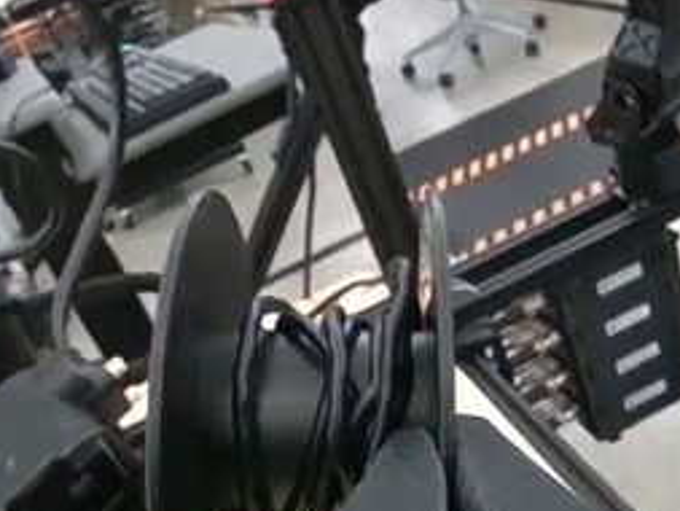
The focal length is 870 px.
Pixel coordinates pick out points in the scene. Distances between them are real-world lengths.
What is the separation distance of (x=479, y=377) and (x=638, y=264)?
0.194 meters

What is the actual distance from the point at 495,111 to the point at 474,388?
270.1 centimetres

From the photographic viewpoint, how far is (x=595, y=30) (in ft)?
11.925

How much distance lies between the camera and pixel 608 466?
1.525 m

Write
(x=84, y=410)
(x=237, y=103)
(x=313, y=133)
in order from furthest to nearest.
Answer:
(x=237, y=103) → (x=313, y=133) → (x=84, y=410)

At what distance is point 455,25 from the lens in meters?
3.744

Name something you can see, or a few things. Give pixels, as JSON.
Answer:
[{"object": "small spool", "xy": [310, 396]}]

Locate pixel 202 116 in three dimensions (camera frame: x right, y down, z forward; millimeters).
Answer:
(-163, -164, 1061)

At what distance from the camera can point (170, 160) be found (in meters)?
1.065

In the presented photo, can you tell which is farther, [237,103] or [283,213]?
[237,103]

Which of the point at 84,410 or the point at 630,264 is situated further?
the point at 630,264

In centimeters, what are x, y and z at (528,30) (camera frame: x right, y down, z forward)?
(79.6, -94.1, 371.0)

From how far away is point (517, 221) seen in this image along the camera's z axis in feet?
8.005

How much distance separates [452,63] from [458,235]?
1526 millimetres

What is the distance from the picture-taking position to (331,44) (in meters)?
0.634

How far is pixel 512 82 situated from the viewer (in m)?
3.452

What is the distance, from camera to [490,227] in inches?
97.58

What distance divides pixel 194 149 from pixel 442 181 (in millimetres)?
1876
